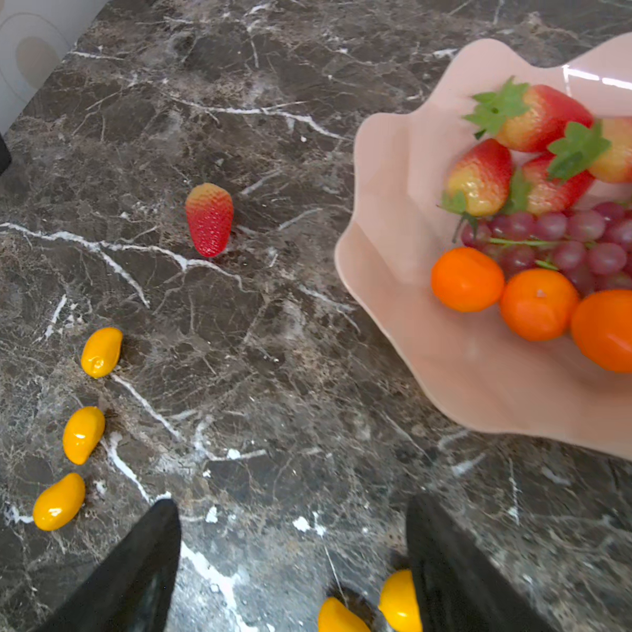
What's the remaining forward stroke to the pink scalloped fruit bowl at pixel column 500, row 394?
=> Estimated 9.5 centimetres.
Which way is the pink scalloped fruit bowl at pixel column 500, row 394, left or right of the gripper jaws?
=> Confirmed: right.
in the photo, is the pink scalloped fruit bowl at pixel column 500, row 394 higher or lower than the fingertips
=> In the photo, the pink scalloped fruit bowl at pixel column 500, row 394 appears higher than the fingertips.
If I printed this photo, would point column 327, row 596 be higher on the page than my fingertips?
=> No.
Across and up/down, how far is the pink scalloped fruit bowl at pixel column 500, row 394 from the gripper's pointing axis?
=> Move the gripper 11.8 centimetres right and 4.1 centimetres down.
